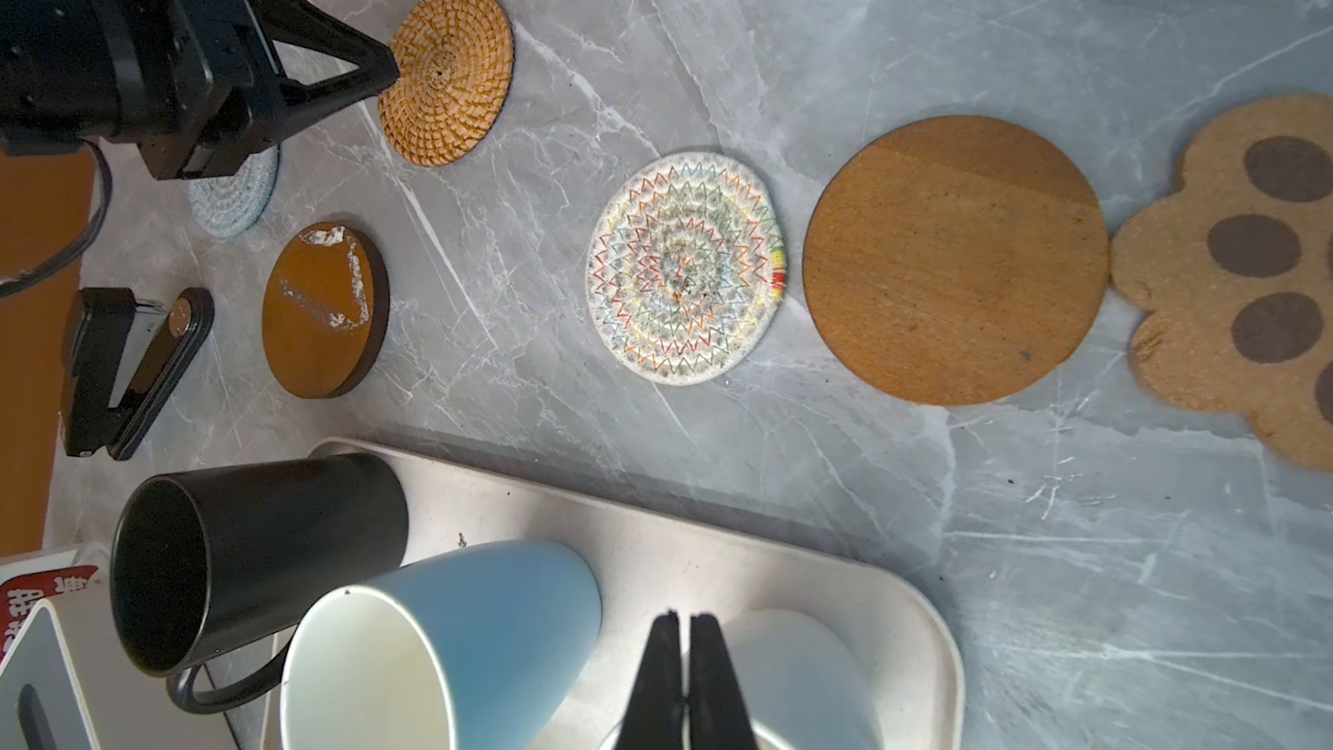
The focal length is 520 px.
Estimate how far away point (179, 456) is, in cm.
40.6
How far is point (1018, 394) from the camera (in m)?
0.204
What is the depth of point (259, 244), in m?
0.388
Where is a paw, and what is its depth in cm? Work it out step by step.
Position in the image: (1298, 279)
Opposite edges: (1284, 95), (1284, 460)
Size in the image = 460 - 95 = 365 px
True size ≈ 11.5 cm
Distance = focal length × true size / size in the image = 520 × 11.5 / 365 = 16.4 cm
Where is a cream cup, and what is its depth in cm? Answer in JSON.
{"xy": [814, 698], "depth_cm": 14.8}
